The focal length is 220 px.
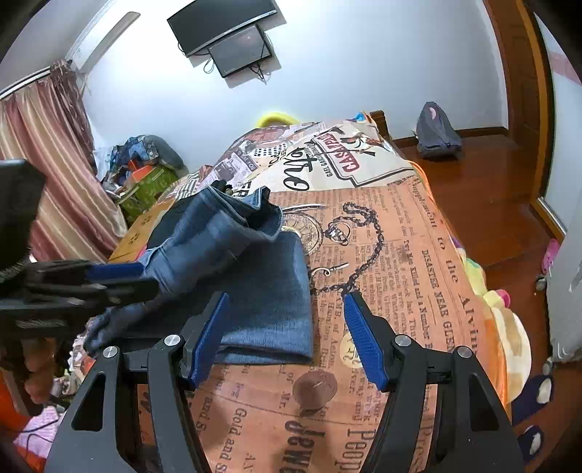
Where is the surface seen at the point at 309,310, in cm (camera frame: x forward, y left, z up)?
(20.9, -2.4, -6.6)

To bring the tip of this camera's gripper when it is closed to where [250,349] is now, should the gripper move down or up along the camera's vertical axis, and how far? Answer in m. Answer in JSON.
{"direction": "down", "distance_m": 0.060}

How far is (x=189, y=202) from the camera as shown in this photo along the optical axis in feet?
2.100

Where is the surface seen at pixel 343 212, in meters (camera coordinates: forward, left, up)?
(0.387, -0.104, 0.052)

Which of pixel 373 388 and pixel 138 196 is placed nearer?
pixel 373 388

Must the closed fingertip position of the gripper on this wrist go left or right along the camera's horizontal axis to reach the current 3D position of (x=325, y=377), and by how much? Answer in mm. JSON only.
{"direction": "right", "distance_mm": 35}

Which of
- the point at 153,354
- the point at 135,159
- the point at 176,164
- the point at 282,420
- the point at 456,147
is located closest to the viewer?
the point at 153,354

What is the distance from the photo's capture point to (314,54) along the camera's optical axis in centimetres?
113.3

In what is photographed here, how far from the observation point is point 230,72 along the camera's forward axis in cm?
121.6

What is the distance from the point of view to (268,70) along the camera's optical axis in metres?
1.254

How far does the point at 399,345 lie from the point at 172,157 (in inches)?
81.43

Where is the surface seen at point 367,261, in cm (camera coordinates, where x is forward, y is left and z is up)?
(29.0, -11.2, -2.6)

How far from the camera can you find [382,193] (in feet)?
1.284

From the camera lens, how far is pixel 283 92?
136.8 cm

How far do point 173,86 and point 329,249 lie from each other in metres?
1.882

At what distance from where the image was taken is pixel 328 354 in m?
0.193

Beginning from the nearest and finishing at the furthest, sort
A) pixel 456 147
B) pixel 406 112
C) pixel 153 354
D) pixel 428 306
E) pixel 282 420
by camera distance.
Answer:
pixel 153 354, pixel 282 420, pixel 428 306, pixel 456 147, pixel 406 112

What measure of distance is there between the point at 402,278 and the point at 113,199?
2206 mm

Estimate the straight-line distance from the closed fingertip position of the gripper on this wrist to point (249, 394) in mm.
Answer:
99

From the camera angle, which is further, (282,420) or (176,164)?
(176,164)

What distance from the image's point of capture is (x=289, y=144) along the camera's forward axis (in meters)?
0.748

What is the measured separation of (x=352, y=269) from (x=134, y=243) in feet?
3.155

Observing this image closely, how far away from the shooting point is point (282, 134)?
2.670ft

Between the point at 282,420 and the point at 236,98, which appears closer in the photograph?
the point at 282,420

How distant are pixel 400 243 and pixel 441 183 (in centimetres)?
115.0

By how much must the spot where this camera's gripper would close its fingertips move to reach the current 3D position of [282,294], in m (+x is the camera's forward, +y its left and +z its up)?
(0.097, 0.003, -0.017)

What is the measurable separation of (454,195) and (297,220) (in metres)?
1.103
